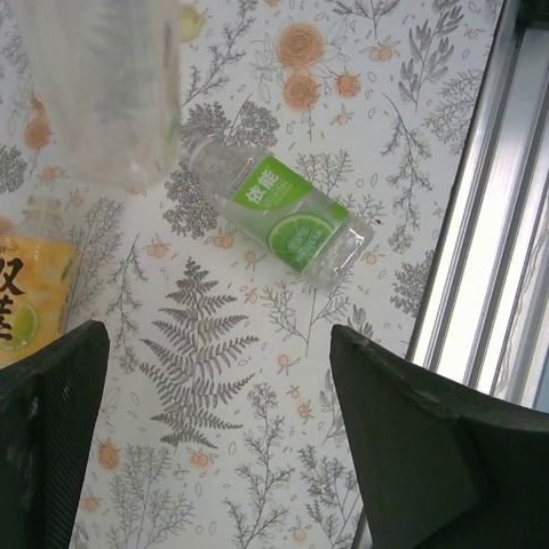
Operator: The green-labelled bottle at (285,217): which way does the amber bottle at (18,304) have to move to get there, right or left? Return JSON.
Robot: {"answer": "right"}
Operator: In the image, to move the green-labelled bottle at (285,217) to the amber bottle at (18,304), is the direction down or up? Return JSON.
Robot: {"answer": "down"}
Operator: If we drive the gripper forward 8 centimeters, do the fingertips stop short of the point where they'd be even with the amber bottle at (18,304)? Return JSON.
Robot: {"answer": true}
